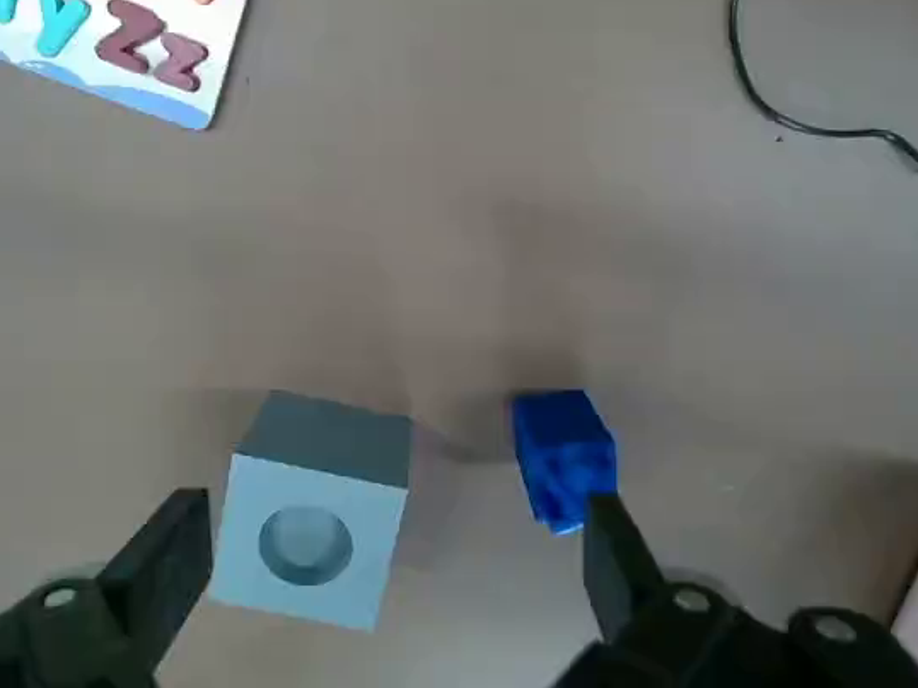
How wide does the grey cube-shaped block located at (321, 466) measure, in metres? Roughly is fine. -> 0.09 metres
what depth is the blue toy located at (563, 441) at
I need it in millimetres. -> 356 millimetres
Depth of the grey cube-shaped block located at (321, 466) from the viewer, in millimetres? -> 338 millimetres
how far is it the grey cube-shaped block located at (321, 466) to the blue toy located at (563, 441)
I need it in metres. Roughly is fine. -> 0.13 metres
